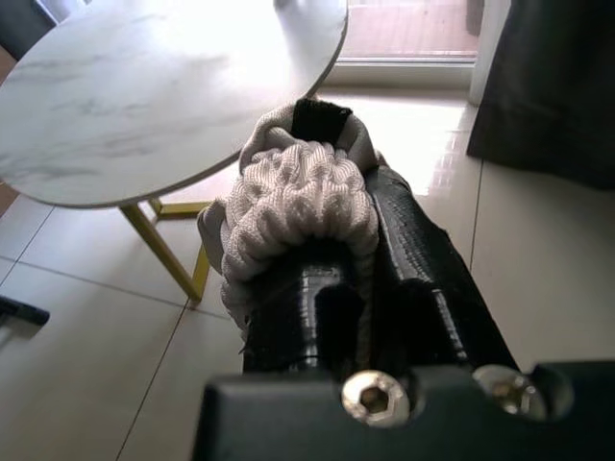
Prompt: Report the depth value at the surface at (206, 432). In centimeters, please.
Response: 5.8 centimetres

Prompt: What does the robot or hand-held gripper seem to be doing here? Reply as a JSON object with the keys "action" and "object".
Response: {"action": "holding or carrying", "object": "bunched-up pale fabric item"}

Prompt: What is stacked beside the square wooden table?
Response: The table in view isn't square or wooden-looking; it has a rounded top with a white, marble-like pattern.

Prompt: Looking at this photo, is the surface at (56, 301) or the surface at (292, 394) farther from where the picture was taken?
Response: the surface at (56, 301)

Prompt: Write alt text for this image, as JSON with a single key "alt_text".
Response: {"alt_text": "View from above of black gripper fingers with a bunched pale fabric item, beside a round marble-look table on a shiny tiled floor."}

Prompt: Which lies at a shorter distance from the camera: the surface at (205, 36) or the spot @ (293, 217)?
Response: the spot @ (293, 217)

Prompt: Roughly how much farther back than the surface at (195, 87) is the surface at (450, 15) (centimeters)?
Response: 64.3 centimetres

